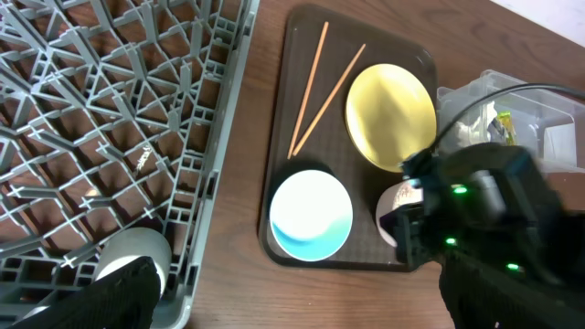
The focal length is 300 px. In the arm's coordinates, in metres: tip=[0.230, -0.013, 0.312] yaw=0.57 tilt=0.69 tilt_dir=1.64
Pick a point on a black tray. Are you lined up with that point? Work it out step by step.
Black tray: at (330, 154)
Going straight down, the gripper lands at: (210, 225)
Gap right in the image ~ 0.189 m
Gap up in the image ~ 0.102 m
Image right, in the arm's axes = (cos(yaw), sin(yaw)) = (cos(0.57), sin(0.57)) = (0.842, 0.540)
Image up, in the arm's axes = (-sin(yaw), cos(yaw)) = (-0.540, 0.842)
Move = gap right * image right + gap up * image up = 0.189 * (0.842, 0.540) + 0.102 * (-0.540, 0.842) = (0.104, 0.188) m
New position = tip + move = (0.230, -0.013) + (0.104, 0.188) = (0.334, 0.175) m
Length of the move = sqrt(0.104**2 + 0.188**2) = 0.215 m
Lined up (within 0.02 m)? 0.215 >= 0.02, so no
